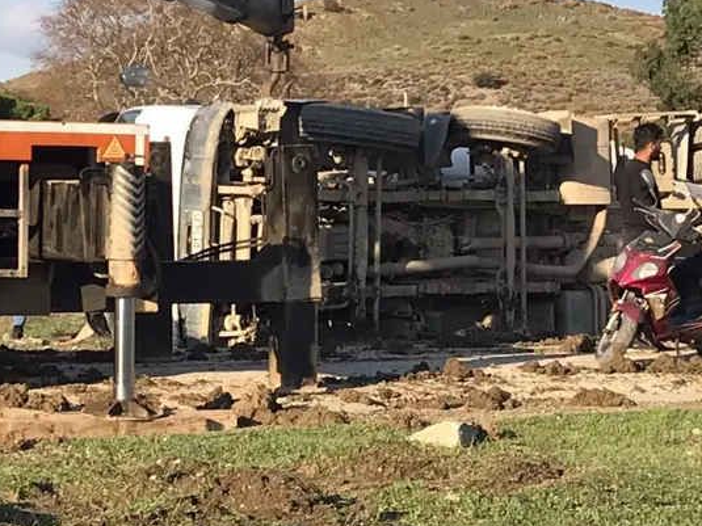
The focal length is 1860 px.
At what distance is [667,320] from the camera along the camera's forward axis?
14.0m

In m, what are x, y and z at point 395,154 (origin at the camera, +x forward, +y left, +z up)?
(16.58, -0.40, 0.97)

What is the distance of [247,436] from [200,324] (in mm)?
5952

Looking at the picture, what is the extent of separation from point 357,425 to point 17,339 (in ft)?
23.8

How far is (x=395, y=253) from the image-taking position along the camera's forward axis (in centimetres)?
1700

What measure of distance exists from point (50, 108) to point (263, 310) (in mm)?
35731

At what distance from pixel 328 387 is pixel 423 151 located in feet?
14.5

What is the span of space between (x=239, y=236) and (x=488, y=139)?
8.89ft

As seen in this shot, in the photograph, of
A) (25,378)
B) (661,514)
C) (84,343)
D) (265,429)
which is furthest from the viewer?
(84,343)

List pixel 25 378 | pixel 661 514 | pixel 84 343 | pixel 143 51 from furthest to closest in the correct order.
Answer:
pixel 143 51
pixel 84 343
pixel 25 378
pixel 661 514

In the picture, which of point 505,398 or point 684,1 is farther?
point 684,1

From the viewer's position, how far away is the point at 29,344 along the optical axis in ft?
55.5

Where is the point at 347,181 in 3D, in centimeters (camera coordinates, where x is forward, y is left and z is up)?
(1622, 3, 71)

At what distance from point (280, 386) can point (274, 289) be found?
768 mm

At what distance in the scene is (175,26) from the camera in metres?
50.3

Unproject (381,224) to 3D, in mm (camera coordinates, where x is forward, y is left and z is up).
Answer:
(16612, -271, 340)

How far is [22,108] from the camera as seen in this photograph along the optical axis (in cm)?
4571

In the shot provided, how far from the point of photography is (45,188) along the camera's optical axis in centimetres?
1192

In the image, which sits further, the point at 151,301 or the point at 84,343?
the point at 84,343

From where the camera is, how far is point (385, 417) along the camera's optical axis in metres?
11.1

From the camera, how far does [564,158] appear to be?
1792 cm

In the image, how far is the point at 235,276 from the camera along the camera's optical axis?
12317mm

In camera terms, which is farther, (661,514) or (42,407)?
(42,407)
